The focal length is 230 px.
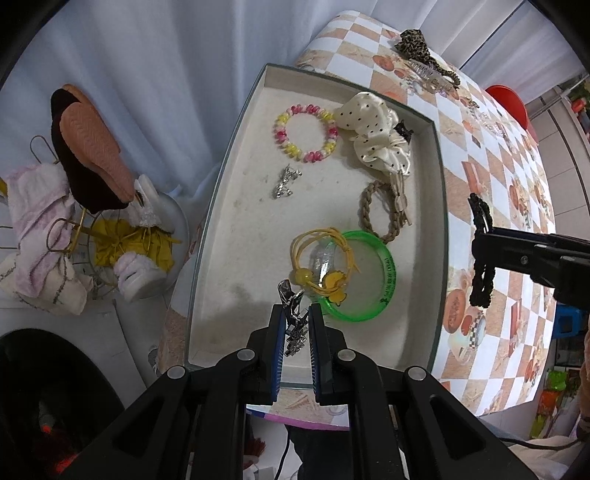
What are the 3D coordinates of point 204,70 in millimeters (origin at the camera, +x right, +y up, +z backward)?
(-194, 380, -334)

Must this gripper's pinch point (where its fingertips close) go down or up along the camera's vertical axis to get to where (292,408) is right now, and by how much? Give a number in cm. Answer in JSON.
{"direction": "down", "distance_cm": 10.7}

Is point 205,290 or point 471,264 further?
point 471,264

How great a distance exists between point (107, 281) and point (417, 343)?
881 mm

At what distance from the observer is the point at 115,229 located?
1.829ft

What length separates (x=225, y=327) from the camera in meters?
0.172

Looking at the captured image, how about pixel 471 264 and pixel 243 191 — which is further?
pixel 471 264

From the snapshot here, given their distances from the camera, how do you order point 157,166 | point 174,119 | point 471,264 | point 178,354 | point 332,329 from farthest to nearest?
point 157,166 > point 174,119 > point 471,264 > point 178,354 > point 332,329

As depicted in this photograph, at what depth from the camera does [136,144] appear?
1.330 ft

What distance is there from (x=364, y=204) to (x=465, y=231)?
0.159m

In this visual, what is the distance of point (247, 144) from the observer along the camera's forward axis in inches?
7.74

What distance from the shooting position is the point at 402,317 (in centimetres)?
20.0

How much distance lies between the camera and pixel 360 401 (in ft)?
0.185

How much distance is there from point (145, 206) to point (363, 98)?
1.857 ft

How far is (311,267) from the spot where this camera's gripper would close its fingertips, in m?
0.064

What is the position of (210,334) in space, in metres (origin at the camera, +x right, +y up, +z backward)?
(-0.071, -0.067, -0.169)

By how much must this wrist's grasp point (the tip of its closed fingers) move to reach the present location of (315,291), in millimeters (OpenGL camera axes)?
(14, 6, -38)

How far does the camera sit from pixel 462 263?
22.8 centimetres

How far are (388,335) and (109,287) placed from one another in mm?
847

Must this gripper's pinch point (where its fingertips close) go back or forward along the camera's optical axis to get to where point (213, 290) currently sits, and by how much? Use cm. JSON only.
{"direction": "forward", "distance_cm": 4.4}

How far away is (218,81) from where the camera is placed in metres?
0.370

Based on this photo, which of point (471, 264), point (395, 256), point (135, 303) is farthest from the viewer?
point (135, 303)

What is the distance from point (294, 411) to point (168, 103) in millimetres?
567

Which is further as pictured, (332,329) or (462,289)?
(462,289)

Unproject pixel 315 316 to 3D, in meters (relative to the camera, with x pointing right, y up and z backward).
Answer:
(0.009, -0.031, -0.108)

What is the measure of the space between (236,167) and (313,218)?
0.275 feet

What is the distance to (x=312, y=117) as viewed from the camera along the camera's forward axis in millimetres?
213
